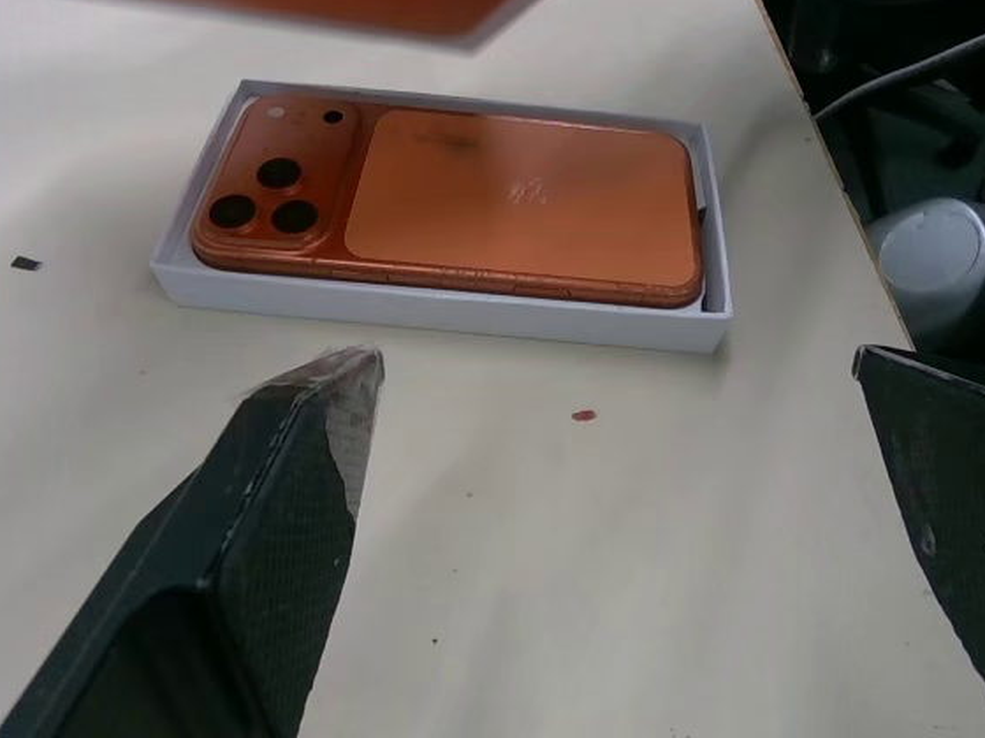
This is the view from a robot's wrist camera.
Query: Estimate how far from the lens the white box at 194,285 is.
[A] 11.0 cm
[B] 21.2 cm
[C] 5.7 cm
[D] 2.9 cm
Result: [B] 21.2 cm
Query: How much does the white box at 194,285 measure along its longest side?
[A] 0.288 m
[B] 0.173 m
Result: [B] 0.173 m
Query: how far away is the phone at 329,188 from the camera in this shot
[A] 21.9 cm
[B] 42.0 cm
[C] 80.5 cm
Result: [A] 21.9 cm
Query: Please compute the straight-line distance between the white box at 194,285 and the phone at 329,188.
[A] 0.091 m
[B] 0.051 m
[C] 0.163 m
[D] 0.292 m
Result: [B] 0.051 m
